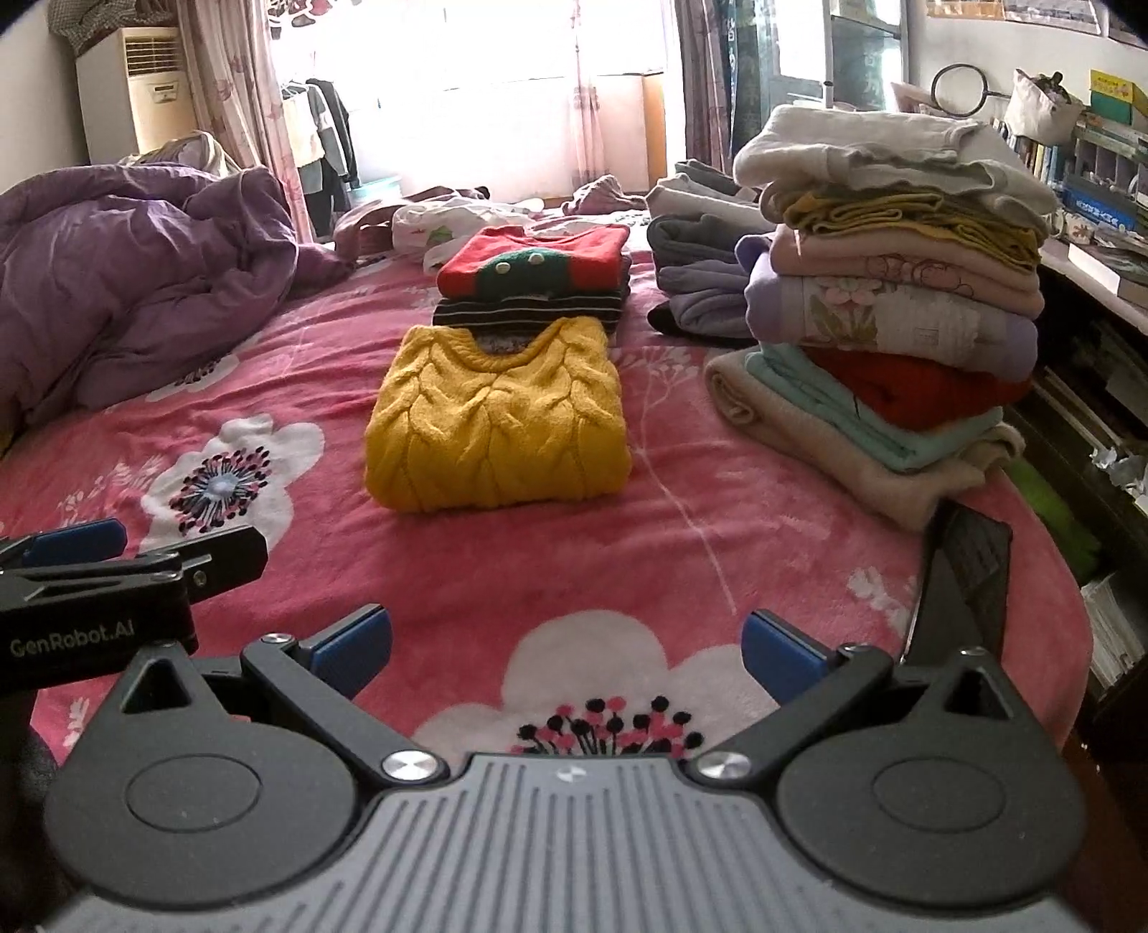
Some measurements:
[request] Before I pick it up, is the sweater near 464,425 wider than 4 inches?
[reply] Yes
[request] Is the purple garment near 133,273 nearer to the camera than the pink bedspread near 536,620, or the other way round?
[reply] The pink bedspread
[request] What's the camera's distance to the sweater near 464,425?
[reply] 14.9 inches
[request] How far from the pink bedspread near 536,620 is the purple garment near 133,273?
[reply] 33.7 inches
